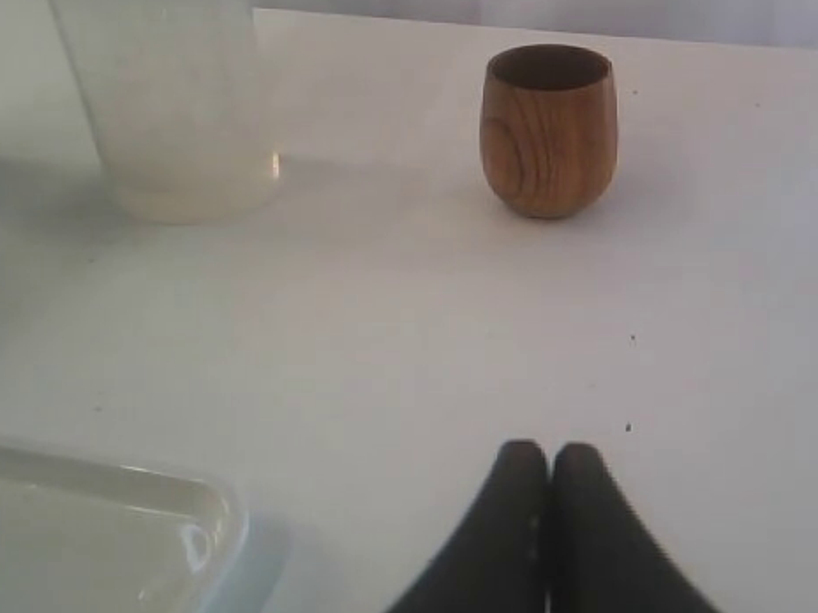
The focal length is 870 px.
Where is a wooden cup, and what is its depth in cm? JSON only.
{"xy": [550, 129], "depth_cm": 46.9}
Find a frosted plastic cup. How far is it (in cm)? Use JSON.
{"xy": [150, 6], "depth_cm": 43.9}
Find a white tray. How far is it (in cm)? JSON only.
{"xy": [104, 561], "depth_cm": 31.4}
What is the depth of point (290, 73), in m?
0.682
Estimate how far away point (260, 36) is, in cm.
75.1
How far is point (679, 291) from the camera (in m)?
0.451
